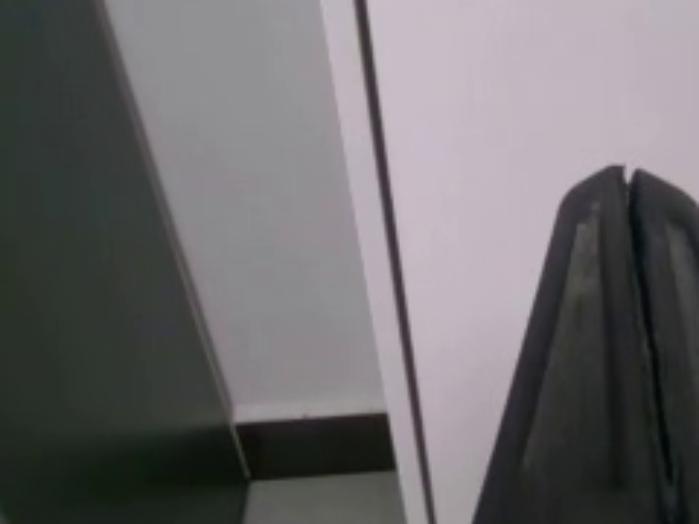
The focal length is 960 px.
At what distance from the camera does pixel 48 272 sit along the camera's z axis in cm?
49.0

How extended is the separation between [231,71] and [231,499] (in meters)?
0.355

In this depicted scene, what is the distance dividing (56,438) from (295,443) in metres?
0.337

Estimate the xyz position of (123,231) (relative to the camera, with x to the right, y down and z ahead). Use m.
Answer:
(-0.125, -0.018, 0.584)

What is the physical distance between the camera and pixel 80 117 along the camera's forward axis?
531 mm

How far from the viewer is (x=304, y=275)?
694 mm

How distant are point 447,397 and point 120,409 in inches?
10.37

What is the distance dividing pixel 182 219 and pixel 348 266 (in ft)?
0.370

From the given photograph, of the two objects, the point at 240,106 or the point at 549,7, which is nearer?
the point at 549,7

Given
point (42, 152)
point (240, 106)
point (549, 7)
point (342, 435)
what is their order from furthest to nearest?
point (342, 435)
point (240, 106)
point (42, 152)
point (549, 7)

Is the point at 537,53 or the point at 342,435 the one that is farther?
the point at 342,435

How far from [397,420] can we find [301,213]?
0.302 meters

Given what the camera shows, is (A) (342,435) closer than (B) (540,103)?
No

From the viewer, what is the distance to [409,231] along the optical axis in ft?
1.008

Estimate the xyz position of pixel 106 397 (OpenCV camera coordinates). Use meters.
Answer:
(-0.126, 0.072, 0.551)

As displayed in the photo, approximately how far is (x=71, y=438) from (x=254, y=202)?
207mm

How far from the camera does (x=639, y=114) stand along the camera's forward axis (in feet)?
0.893

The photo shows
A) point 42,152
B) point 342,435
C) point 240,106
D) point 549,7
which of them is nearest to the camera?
point 549,7

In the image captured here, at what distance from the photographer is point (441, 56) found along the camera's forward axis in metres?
0.263

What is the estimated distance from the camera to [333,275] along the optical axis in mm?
692

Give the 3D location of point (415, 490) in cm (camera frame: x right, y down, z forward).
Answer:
(2.7, 9.5, 40.2)

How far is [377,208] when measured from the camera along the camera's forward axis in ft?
0.990

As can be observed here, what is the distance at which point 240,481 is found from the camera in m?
0.801
